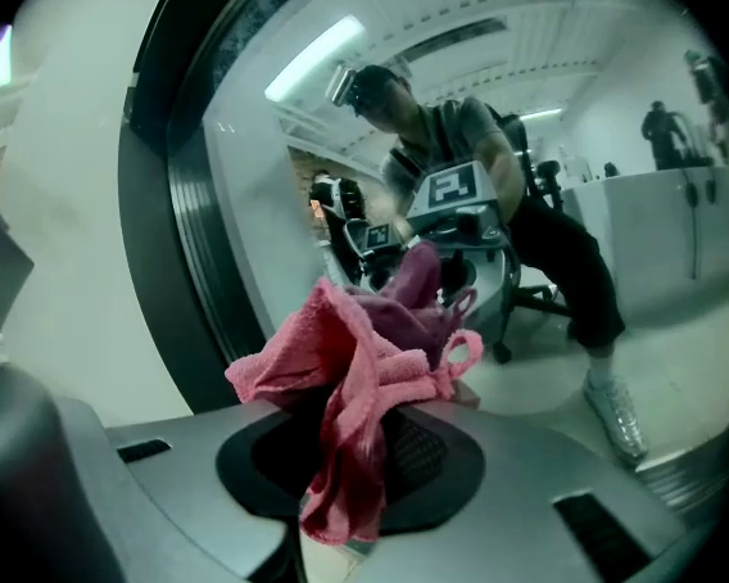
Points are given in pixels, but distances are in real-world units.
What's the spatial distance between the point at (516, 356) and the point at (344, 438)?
I'd say 0.802 m.

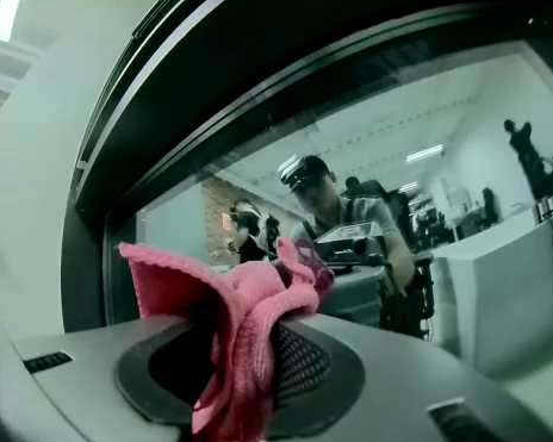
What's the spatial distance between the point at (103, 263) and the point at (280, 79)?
I'd say 0.484 m.

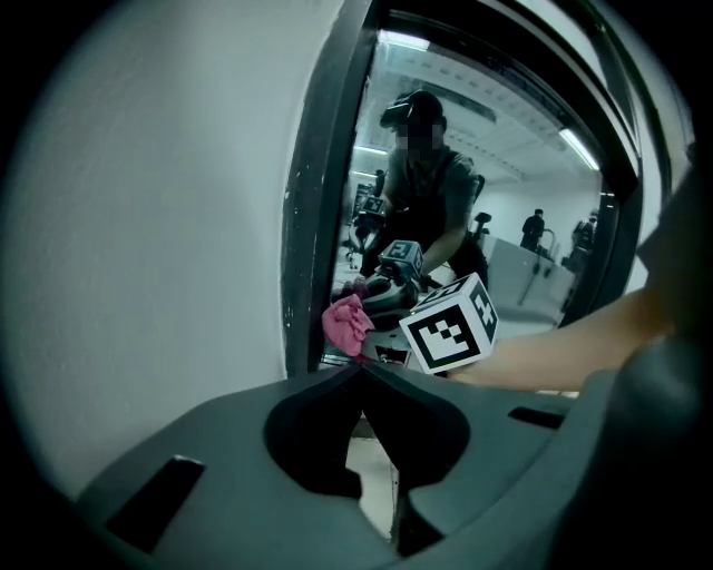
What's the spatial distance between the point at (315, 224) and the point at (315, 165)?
I'd say 0.055 m.

